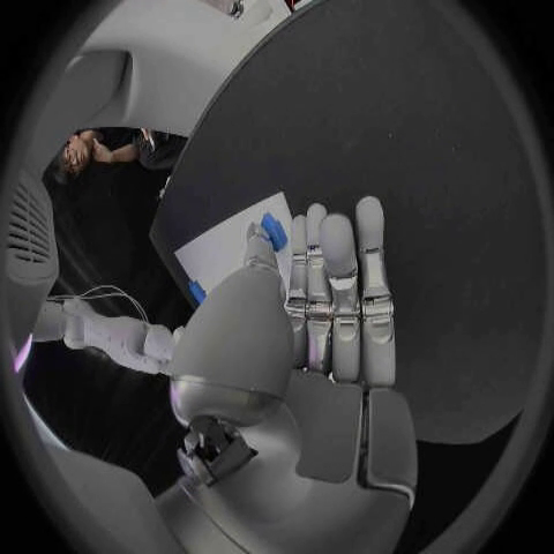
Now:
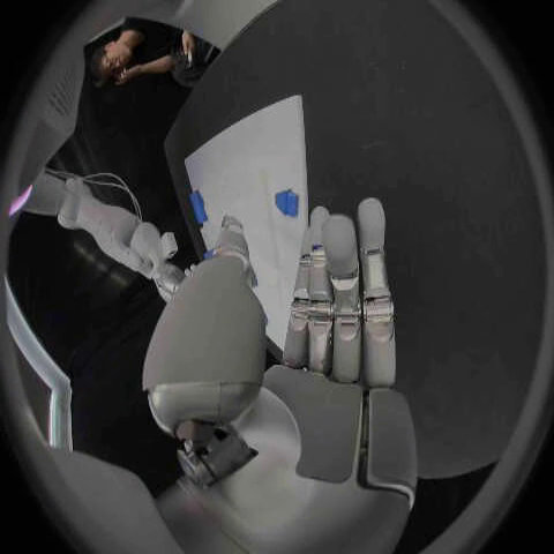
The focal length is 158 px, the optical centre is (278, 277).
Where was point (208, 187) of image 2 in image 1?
[207, 276]
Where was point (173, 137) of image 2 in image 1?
[158, 230]
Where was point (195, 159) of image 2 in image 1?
[187, 251]
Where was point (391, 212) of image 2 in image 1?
[396, 274]
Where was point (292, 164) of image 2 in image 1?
[290, 252]
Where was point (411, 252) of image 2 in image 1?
[420, 298]
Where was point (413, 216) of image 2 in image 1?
[417, 271]
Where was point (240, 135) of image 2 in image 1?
[228, 230]
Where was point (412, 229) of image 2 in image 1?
[418, 281]
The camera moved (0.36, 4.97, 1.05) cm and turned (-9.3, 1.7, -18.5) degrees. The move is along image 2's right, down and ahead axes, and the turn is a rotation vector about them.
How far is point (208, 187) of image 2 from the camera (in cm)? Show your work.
Same point in image 1: (207, 276)
Lens distortion: too large to triangulate
Depth by eye ≈ 28.7 cm
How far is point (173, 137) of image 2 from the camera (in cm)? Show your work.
Same point in image 1: (158, 230)
Lens distortion: too large to triangulate
Depth by eye ≈ 35.3 cm
